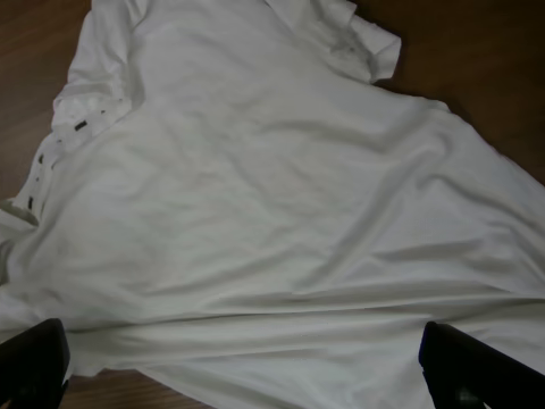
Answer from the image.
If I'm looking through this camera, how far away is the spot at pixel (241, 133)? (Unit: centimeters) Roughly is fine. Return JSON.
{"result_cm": 34}
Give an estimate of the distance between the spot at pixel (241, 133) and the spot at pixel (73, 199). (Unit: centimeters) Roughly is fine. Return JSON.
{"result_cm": 20}
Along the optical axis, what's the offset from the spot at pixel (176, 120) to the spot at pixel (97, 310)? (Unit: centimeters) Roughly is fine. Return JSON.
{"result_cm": 6}
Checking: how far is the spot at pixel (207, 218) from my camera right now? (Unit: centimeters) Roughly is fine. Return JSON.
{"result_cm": 37}
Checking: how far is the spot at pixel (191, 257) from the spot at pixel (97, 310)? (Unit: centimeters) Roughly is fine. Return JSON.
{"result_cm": 14}
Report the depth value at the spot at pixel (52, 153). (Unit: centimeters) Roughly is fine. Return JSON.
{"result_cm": 37}
